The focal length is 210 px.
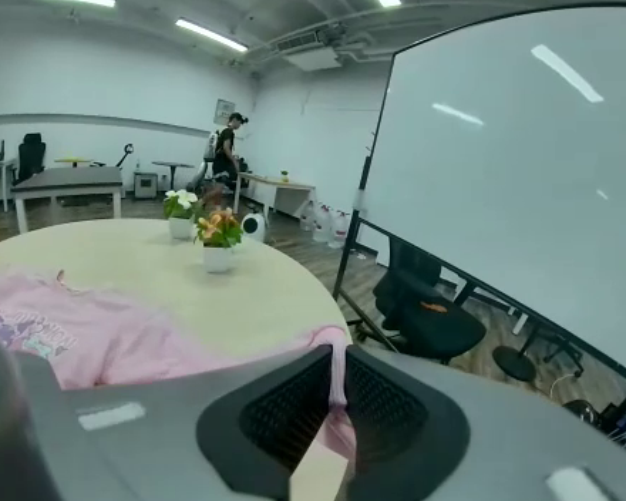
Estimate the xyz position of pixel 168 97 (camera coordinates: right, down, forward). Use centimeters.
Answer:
(-289.5, -288.6, 327.6)

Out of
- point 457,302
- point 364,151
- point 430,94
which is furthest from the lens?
point 364,151

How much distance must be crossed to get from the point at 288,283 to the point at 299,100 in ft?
14.17

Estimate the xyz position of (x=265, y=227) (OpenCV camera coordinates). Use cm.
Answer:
(-58.1, -28.2, 260.4)

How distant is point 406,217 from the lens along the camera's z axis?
0.78m

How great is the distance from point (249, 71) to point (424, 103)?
534.2 cm

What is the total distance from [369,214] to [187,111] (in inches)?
185.98

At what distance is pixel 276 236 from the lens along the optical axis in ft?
10.23

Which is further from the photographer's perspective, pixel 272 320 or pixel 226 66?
pixel 226 66

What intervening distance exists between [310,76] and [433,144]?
4.08 m

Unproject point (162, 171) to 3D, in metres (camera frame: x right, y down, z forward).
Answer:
(-3.094, -1.554, 3.854)

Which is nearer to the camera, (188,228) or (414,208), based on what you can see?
(188,228)

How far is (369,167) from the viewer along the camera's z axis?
992 mm

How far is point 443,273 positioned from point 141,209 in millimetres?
4677

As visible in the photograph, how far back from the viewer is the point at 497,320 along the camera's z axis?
1836 millimetres

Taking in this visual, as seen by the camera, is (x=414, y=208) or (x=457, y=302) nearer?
(x=414, y=208)

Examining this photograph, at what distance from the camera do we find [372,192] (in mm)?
979

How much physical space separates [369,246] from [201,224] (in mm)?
2771

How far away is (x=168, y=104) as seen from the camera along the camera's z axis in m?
3.35

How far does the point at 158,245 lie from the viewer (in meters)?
0.56

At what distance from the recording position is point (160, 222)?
72.2 cm

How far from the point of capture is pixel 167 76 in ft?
9.97

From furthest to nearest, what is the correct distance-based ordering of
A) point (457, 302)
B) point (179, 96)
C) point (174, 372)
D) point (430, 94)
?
point (179, 96) → point (457, 302) → point (430, 94) → point (174, 372)
